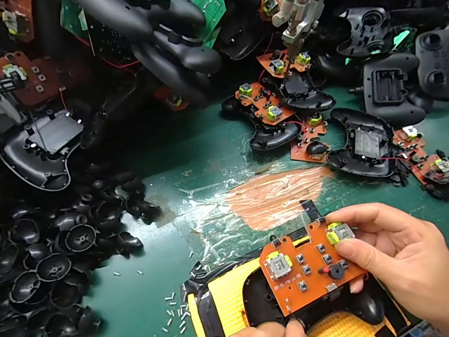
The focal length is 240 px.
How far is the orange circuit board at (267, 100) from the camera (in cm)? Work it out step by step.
Opposite edges: (241, 85), (283, 121)
Actual size ≈ 8.7 cm
Size in the image = √((283 − 241)² + (121 − 85)²) = 55 px
Depth = focal length × actual size ÷ size in the image = 240 × 8.7 ÷ 55 = 38.0 cm
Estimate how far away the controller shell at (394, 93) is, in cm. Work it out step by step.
Opposite edges: (395, 53), (395, 127)
Actual size ≈ 12.0 cm
Size in the image = 127 − 53 = 74 px
Depth = focal length × actual size ÷ size in the image = 240 × 12.0 ÷ 74 = 38.9 cm
